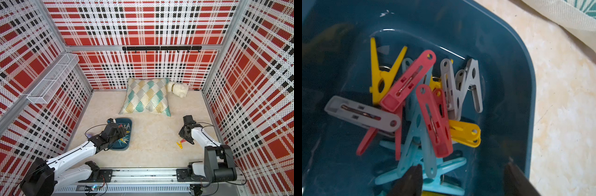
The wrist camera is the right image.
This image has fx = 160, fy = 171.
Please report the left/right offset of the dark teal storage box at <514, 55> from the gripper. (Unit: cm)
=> 4.9 right
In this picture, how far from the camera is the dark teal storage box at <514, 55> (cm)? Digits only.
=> 14.7
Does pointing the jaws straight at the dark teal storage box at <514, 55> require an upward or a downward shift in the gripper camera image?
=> up
